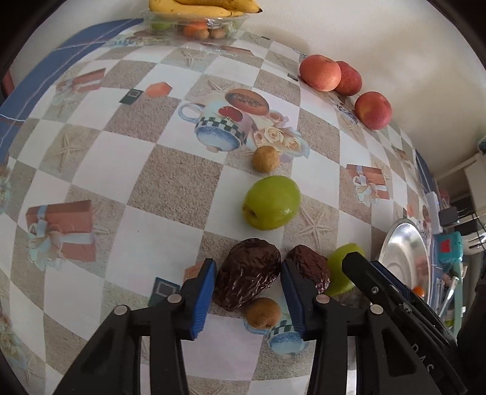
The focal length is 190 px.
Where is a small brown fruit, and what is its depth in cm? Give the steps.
Pixel: (265, 159)
Endpoints: (251, 159), (279, 159)
Size in the image = 279 - 251 = 28 px
Actual size: about 2.4 cm
Distance = focal length * actual size / size in the image = 190 * 2.4 / 28 = 16.3 cm
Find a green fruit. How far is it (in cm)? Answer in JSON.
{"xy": [272, 202], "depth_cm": 12.3}
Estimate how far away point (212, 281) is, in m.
0.107
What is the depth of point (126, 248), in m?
0.114
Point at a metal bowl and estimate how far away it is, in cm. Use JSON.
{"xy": [404, 255], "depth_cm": 21.4}
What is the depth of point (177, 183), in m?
0.140
